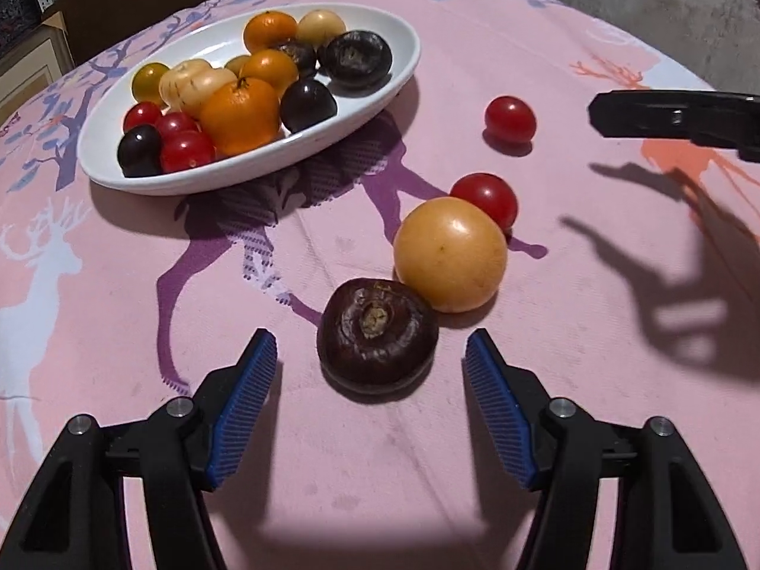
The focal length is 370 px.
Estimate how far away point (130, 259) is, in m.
0.17
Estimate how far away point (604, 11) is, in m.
1.06
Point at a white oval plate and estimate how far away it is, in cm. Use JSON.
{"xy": [219, 40], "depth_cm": 29.3}
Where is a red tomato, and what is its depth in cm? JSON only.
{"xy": [486, 190], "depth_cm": 14.9}
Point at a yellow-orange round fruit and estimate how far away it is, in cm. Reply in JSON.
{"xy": [449, 249], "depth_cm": 12.5}
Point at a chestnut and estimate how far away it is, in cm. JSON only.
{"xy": [377, 335], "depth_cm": 11.7}
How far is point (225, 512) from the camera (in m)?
0.10
